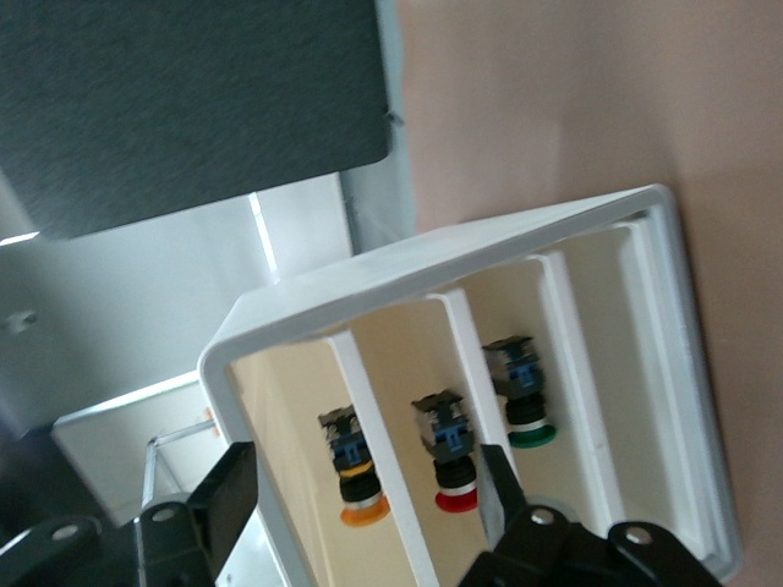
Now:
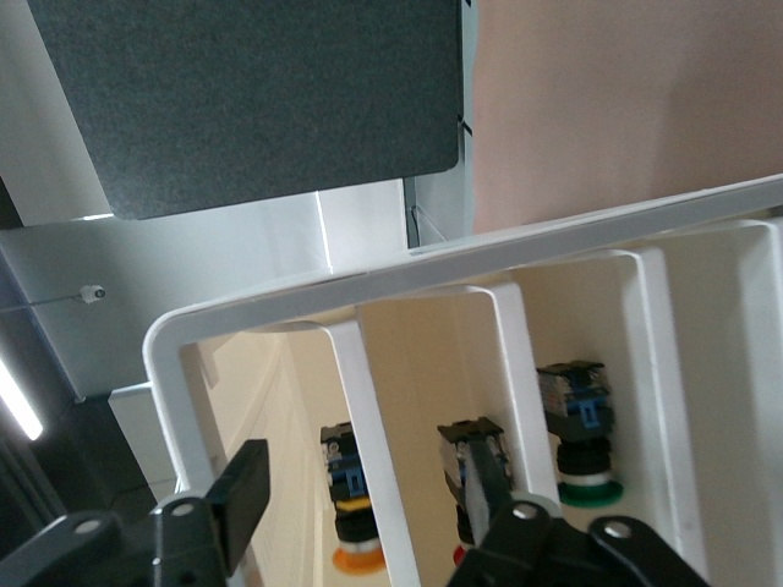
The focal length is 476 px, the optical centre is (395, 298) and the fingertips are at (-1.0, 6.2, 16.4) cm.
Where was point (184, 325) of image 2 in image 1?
[224, 350]
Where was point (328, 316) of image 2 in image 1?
[329, 329]
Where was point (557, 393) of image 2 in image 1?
[500, 363]
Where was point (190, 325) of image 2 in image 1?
[228, 349]
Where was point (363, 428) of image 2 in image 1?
[364, 409]
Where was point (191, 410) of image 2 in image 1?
[239, 415]
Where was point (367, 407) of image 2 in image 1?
[365, 394]
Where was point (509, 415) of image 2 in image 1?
[466, 386]
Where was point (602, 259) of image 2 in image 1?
[520, 263]
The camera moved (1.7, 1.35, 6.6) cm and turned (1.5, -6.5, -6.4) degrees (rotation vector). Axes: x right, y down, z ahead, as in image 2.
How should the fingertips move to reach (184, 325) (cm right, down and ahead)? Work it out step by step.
In image 1: (224, 350)
Lens distortion: small
Without the rotation = (224, 350) rotated by (-1.5, 6.5, 6.4) degrees = (277, 345)
Disparity in x = 277 - 184 = 93 px
Pixels from centre = 277 - 395 = -118 px
Depth = (focal length * move right - pixels from centre * move ahead) / disparity = (476 * 1.7 - (-118) * 6.6) / 93 = (809.2 - (-778.8)) / 93 = 1588 / 93 = 17.1 cm
Right of the camera = (x - centre x) * depth / focal length = (184 - 395) * 17.1 / 476 = -7.6 cm
Down from the camera = (y - centre y) * depth / focal length = (325 - 298) * 17.1 / 476 = 1.0 cm
From the fingertips = (right, down, depth) - fingertips = (-7.6, 1.0, 17.1) - (-1.0, 6.2, 16.4) = (-6.6, -5.2, 0.7) cm
Between the fingers? no
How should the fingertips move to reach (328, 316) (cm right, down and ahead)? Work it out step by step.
In image 1: (329, 329)
Lens distortion: small
Without the rotation = (329, 329) rotated by (-1.5, 6.5, 6.4) degrees = (380, 337)
Disparity in x = 380 - 328 = 52 px
Pixels from centre = 380 - 395 = -15 px
Depth = (focal length * move right - pixels from centre * move ahead) / disparity = (476 * 1.7 - (-15) * 6.6) / 52 = (809.2 - (-99)) / 52 = 908.2 / 52 = 17.5 cm
Right of the camera = (x - centre x) * depth / focal length = (328 - 395) * 17.5 / 476 = -2.5 cm
Down from the camera = (y - centre y) * depth / focal length = (316 - 298) * 17.5 / 476 = 0.7 cm
From the fingertips = (right, down, depth) - fingertips = (-2.5, 0.7, 17.5) - (-1.0, 6.2, 16.4) = (-1.5, -5.5, 1.1) cm
Between the fingers? no
